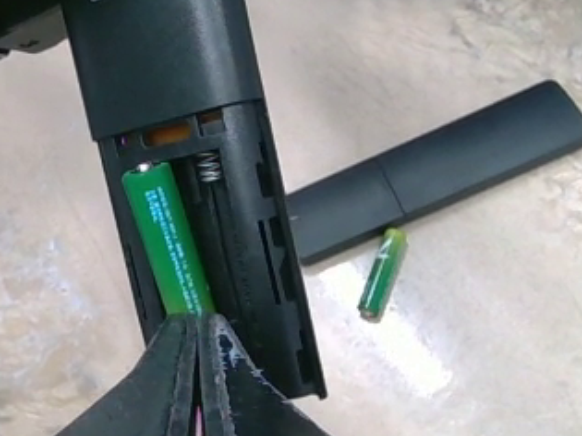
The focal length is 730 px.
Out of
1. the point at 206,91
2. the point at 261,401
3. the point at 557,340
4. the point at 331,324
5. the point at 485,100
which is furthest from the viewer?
the point at 485,100

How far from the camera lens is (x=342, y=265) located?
1.184 feet

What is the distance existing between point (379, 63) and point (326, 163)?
0.221 ft

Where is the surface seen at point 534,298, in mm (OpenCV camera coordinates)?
(107, 36, 336)

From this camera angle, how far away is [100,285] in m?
0.384

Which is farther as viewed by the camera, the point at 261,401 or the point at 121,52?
the point at 121,52

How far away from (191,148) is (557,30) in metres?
0.312

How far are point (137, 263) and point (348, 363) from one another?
0.684 ft

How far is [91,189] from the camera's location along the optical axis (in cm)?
41.4

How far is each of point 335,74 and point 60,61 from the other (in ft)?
0.605

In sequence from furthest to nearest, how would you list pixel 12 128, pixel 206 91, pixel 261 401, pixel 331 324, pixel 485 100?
pixel 12 128
pixel 485 100
pixel 331 324
pixel 206 91
pixel 261 401

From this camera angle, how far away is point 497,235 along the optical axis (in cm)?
35.2

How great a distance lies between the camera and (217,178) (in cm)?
14.2

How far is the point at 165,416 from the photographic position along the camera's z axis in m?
0.088

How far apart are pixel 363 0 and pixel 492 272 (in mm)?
182

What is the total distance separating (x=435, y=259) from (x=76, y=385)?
0.619 feet

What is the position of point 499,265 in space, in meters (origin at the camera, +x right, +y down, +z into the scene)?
(0.095, 0.022, 0.346)

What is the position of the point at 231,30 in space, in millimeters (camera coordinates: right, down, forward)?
(-11, -35, 138)

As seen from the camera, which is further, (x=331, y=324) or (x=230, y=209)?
(x=331, y=324)

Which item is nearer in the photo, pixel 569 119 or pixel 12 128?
pixel 569 119

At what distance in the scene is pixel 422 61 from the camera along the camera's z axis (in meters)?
0.406

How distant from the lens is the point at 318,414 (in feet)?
1.084

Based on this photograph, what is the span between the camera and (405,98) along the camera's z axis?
397mm
